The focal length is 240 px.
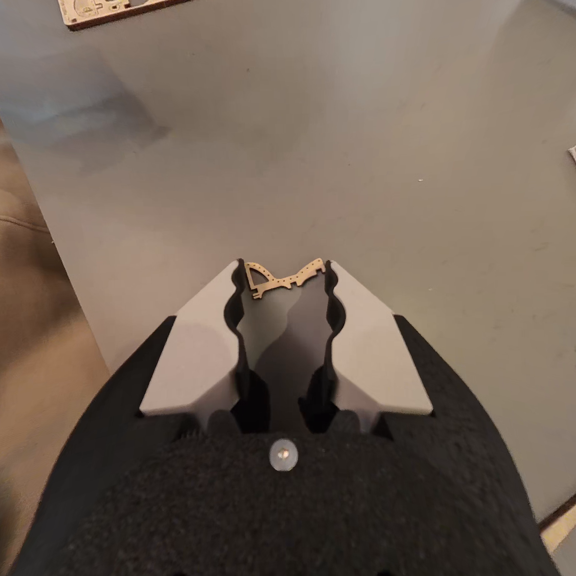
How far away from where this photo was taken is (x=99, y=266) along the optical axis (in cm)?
15.5

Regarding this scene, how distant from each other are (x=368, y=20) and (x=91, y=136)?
248mm

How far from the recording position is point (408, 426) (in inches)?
2.29

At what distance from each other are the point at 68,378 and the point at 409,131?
28.0 cm

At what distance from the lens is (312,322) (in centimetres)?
14.6

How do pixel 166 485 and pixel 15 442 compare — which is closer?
pixel 166 485

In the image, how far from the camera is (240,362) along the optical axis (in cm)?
7.4

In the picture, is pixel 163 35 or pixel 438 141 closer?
pixel 438 141

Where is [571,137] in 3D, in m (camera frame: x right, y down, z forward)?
(0.210, -0.111, 0.179)

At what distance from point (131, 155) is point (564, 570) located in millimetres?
344

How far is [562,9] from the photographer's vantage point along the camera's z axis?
0.697 ft

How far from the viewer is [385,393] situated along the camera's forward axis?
6.5 cm

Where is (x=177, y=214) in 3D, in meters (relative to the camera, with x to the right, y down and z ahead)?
(-0.075, -0.050, 0.164)

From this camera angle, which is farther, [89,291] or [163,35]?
[163,35]

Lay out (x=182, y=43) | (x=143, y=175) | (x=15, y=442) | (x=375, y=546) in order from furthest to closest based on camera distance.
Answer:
(x=182, y=43)
(x=143, y=175)
(x=15, y=442)
(x=375, y=546)

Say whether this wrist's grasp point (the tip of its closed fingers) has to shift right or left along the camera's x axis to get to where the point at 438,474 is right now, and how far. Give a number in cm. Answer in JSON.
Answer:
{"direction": "right", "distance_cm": 3.0}

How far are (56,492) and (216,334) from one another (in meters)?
0.05

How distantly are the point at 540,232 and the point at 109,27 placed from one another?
37.3 cm

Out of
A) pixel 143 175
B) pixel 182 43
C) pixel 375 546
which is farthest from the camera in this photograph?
pixel 182 43

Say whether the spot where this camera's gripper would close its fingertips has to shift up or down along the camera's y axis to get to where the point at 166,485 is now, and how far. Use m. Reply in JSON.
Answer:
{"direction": "down", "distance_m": 0.052}

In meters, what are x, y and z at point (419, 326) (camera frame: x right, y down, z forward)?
(0.079, 0.023, 0.146)

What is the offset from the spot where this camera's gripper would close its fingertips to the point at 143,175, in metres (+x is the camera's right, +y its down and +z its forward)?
(-0.102, -0.064, 0.019)

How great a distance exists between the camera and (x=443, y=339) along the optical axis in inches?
5.65

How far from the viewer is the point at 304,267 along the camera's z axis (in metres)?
0.15

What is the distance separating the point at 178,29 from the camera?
206 millimetres

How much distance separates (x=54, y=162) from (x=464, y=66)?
1.065 feet

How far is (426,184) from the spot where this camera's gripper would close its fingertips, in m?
0.12
